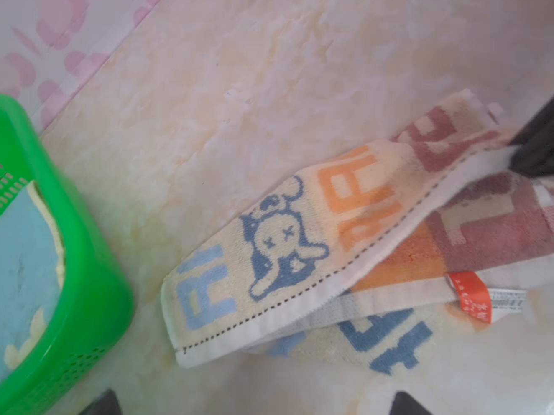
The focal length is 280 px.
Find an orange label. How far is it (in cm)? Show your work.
Position in the image: (466, 292)
Endpoints: (452, 287), (519, 312)
Apparent size = sqrt((519 - 452)^2 + (312 - 287)^2) = 72 px
Real size: about 4.4 cm
Distance from the camera = focal length * real size / apparent size = 280 * 4.4 / 72 = 17.1 cm
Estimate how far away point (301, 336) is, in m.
0.204
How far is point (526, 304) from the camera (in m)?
0.171
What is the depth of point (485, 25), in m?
0.235
